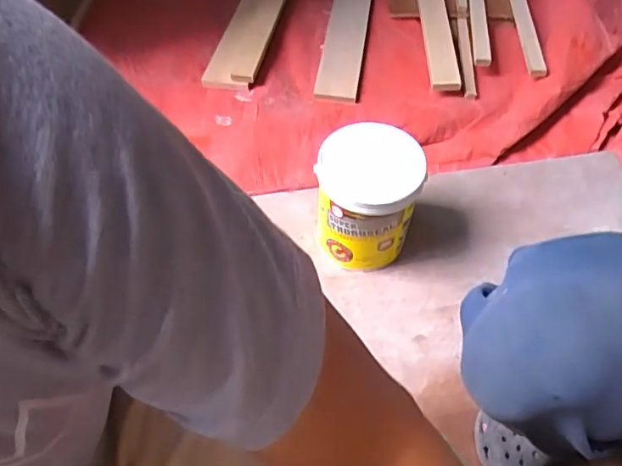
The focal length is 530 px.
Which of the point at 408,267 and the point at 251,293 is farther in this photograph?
the point at 408,267

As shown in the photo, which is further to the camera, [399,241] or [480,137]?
[480,137]

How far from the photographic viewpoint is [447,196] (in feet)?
3.532

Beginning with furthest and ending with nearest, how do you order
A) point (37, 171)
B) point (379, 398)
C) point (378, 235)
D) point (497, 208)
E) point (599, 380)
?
point (497, 208)
point (378, 235)
point (599, 380)
point (379, 398)
point (37, 171)

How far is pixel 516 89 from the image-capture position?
1.212 m

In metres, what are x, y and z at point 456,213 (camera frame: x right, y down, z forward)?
(0.283, -0.039, 1.027)

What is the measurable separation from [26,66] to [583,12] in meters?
1.501

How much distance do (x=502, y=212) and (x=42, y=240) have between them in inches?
41.29

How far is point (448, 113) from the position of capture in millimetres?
1180

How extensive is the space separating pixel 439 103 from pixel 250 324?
1.097 metres

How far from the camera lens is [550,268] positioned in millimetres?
507

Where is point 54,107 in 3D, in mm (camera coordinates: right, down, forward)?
(-71, -35, 147)

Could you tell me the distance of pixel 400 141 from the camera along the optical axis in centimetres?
84.5

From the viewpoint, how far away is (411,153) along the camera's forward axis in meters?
0.831

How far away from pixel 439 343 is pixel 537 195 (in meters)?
0.422

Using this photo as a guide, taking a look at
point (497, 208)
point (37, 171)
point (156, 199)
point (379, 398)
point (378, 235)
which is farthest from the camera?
point (497, 208)

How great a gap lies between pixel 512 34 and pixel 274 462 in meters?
1.328

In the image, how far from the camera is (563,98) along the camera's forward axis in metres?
1.178

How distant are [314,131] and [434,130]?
0.260 m

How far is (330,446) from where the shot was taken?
273 millimetres

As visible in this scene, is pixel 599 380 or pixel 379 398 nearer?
pixel 379 398

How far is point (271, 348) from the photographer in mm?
205

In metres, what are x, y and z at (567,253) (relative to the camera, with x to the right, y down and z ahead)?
(0.258, 0.021, 0.533)
